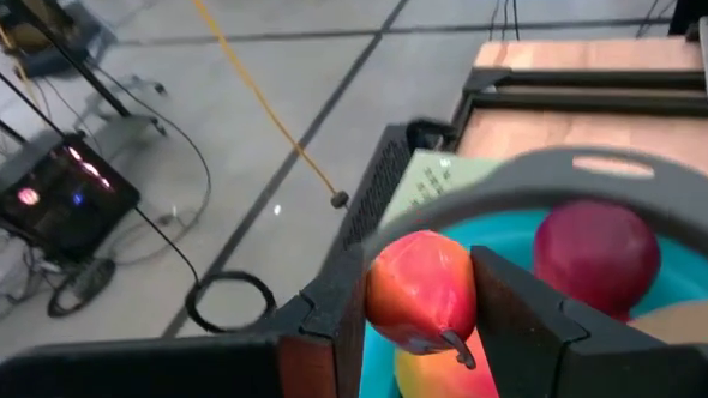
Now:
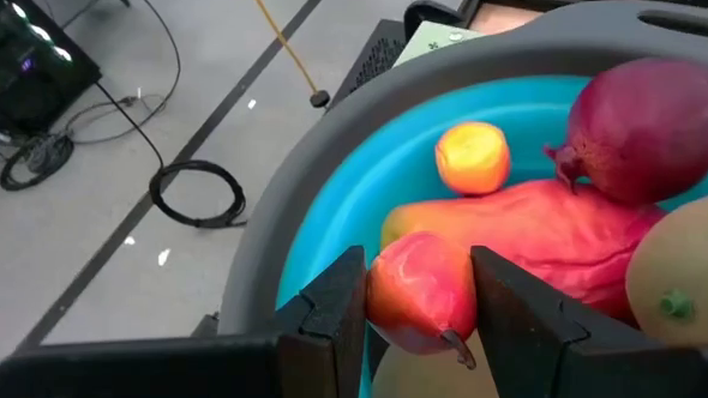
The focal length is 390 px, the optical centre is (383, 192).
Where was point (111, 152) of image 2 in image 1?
[148, 270]
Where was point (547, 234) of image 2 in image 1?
hidden
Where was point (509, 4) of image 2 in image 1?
[498, 107]
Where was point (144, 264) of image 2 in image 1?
hidden
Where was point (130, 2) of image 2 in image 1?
[165, 132]
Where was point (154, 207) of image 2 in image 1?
[189, 321]
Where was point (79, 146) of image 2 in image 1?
[120, 267]
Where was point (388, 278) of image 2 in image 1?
moved
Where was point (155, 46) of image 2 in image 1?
[187, 167]
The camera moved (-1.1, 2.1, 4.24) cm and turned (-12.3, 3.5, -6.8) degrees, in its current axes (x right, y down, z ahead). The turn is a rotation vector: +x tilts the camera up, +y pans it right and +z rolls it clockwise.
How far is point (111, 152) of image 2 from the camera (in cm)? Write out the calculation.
Match in image 1: (148, 270)
Lens distortion: small
With the camera's turn undone = (148, 270) rotated by (12.3, -3.5, 6.8) degrees = (115, 156)
Disparity in x = 115 - 111 = 4 px, too small to triangulate
Estimated depth ≈ 168.1 cm
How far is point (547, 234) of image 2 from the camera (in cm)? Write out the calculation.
Match in image 1: hidden, so can't triangulate
Estimated depth ≈ 13.2 cm
